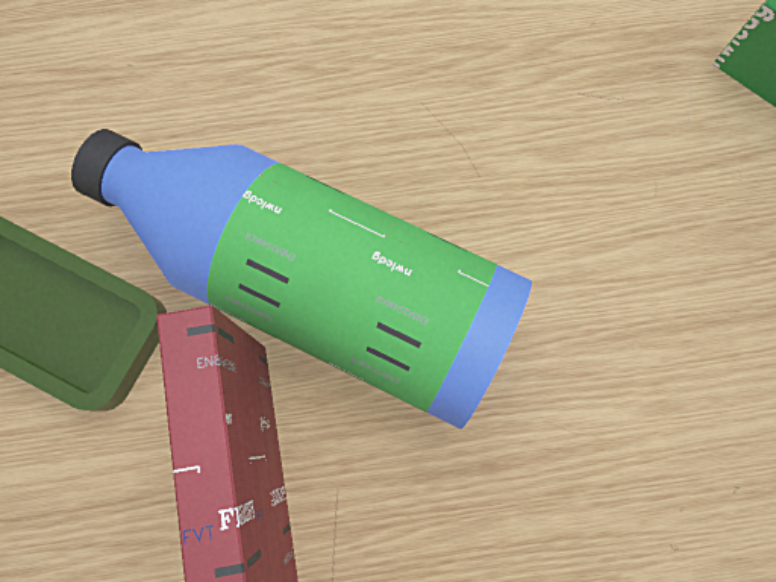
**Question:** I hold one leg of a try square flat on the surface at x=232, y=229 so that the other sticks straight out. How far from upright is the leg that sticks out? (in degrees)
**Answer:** 12 degrees

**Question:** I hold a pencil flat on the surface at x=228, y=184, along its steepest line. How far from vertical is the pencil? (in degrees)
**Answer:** 75 degrees

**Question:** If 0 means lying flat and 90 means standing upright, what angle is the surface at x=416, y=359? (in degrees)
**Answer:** 36 degrees

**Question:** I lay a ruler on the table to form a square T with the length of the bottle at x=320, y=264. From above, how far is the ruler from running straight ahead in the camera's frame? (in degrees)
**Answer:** 26 degrees

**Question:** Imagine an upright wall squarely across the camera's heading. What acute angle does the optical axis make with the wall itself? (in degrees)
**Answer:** 13 degrees

